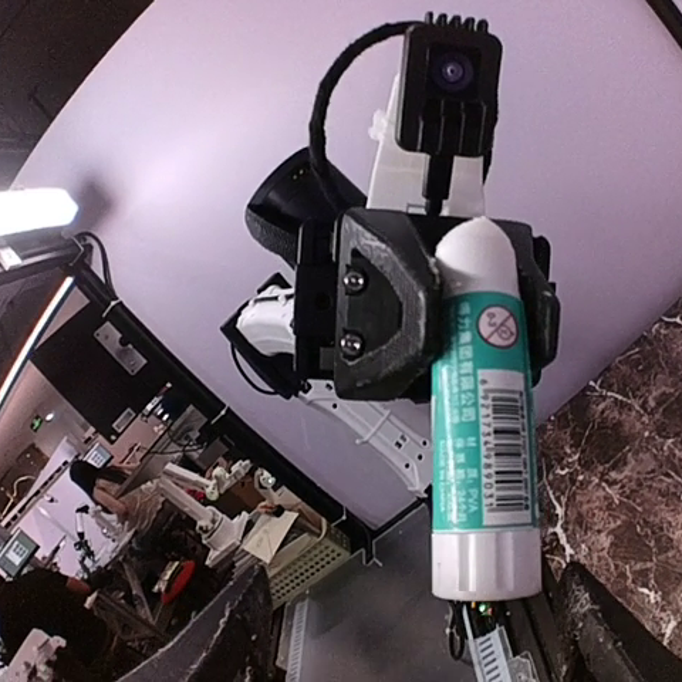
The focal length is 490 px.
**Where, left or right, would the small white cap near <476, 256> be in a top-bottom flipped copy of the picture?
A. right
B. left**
A

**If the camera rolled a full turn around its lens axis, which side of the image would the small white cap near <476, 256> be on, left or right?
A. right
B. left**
A

